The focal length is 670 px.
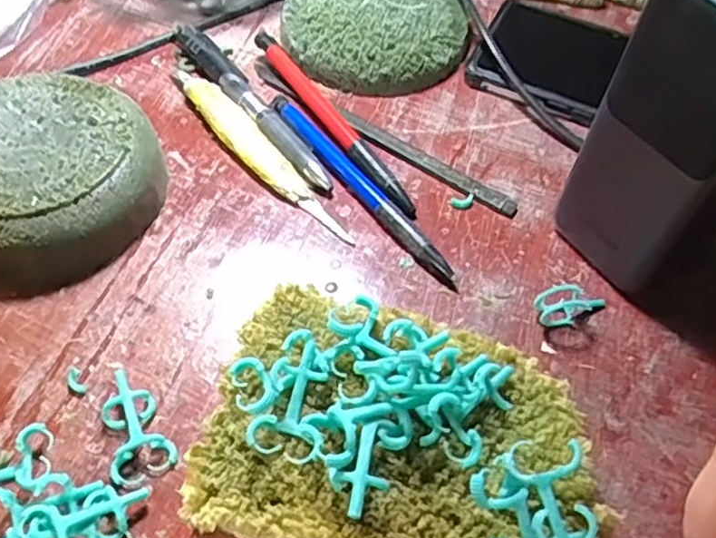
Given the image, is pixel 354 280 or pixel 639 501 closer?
pixel 639 501

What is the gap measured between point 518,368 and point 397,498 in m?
0.067

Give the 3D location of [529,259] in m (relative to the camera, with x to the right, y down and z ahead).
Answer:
(0.080, -0.005, 0.313)

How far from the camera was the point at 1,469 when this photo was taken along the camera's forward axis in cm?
24.1

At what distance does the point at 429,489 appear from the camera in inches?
8.17

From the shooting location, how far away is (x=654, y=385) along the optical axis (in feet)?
0.912

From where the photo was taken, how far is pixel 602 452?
0.261 metres

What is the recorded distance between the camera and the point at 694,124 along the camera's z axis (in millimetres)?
232

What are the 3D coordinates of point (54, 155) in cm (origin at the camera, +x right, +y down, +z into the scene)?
(-13.1, -4.9, 28.7)

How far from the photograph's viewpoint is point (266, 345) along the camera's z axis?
0.783 ft

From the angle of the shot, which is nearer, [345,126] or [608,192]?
[608,192]

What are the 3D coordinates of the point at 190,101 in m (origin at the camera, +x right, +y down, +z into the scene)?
(-0.090, -0.090, 0.358)

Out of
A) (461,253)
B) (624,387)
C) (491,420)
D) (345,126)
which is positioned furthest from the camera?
(345,126)

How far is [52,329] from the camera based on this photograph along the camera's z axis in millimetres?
279

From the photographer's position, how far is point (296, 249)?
30.9 cm

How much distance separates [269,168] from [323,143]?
3.2cm

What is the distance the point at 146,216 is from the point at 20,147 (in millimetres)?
60

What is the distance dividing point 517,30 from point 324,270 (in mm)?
213

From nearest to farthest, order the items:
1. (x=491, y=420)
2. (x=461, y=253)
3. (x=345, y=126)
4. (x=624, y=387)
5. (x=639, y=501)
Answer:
(x=491, y=420), (x=639, y=501), (x=624, y=387), (x=461, y=253), (x=345, y=126)

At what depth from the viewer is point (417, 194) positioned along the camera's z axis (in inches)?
13.08

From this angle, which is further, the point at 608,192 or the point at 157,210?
the point at 157,210

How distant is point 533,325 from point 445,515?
112 millimetres

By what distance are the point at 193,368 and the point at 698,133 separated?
0.207 meters
